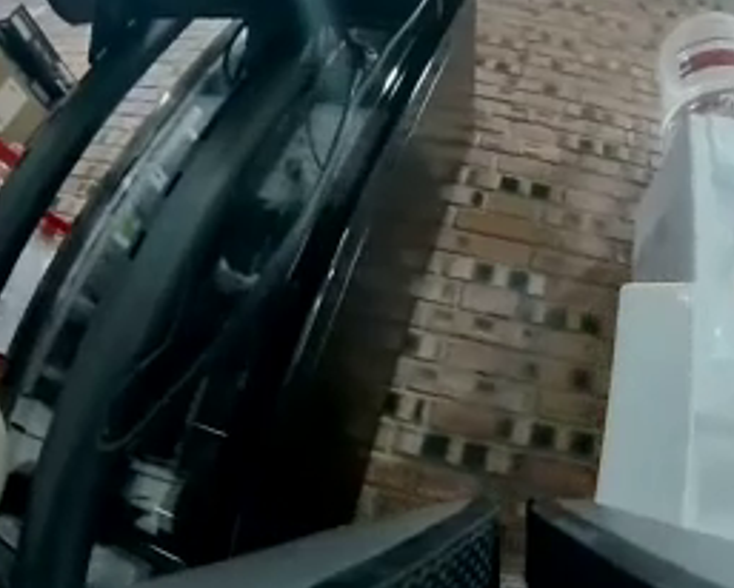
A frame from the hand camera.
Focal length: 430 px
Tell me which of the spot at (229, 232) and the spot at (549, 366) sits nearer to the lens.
the spot at (229, 232)
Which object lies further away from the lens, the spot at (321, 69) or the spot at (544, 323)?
the spot at (544, 323)
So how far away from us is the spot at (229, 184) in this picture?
approximately 32.9 cm
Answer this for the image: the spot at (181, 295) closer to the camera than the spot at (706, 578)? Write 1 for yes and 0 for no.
0
